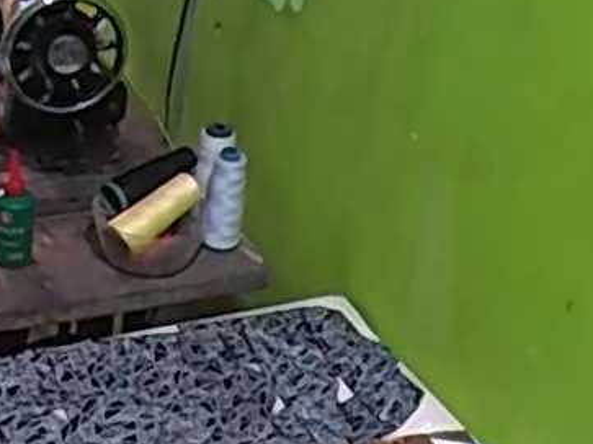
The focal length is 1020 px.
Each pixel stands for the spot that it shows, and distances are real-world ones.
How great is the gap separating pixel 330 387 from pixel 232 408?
10.2cm

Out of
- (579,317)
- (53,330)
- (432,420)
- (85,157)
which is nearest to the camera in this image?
(579,317)

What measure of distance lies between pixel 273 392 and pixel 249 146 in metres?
0.441

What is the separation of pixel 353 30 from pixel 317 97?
106 millimetres

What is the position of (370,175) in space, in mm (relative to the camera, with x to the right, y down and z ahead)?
(76, -49, 1074)

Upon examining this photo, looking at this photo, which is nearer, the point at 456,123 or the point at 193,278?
the point at 456,123

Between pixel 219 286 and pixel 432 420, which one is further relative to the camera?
pixel 219 286

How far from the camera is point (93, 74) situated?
1189mm

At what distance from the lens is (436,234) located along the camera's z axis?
0.949 meters

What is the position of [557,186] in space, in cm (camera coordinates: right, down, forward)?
(19.8, -2.7, 79.0)

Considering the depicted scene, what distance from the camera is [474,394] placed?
0.905 m

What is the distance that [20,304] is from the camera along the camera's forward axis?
3.288 ft

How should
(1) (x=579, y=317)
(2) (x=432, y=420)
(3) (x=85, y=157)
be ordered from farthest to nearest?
(3) (x=85, y=157)
(2) (x=432, y=420)
(1) (x=579, y=317)

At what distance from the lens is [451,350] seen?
0.928m

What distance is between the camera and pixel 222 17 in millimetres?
1267

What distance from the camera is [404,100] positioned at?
984 mm

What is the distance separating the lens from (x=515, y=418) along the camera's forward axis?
2.850 ft

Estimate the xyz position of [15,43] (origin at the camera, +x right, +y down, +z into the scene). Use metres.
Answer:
(-0.310, -0.197, 1.112)

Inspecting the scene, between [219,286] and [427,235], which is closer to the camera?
[427,235]

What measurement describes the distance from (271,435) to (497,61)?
0.367 m

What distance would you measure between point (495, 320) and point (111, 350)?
1.125 ft

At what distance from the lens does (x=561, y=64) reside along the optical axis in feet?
2.549

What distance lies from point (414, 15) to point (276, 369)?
14.19 inches
